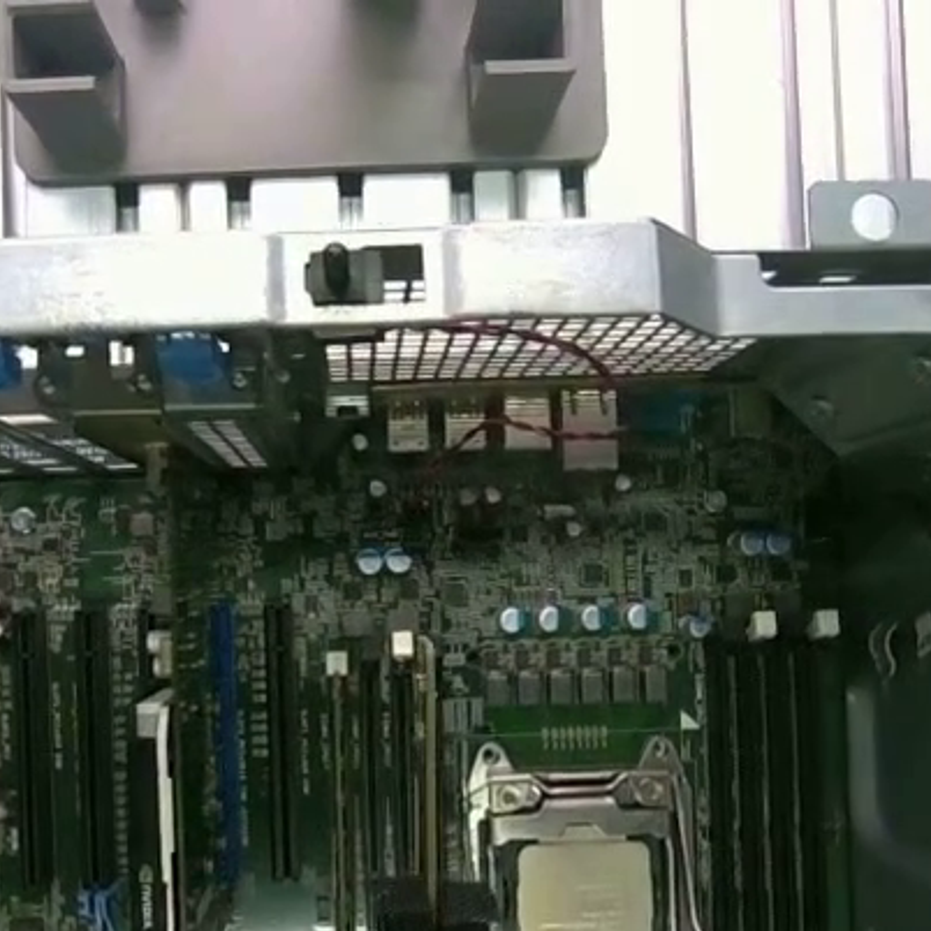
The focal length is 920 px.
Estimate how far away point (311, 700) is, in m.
0.30
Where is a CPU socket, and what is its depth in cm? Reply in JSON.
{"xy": [577, 899], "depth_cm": 29.5}
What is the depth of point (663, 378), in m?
0.27
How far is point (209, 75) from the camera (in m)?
0.32
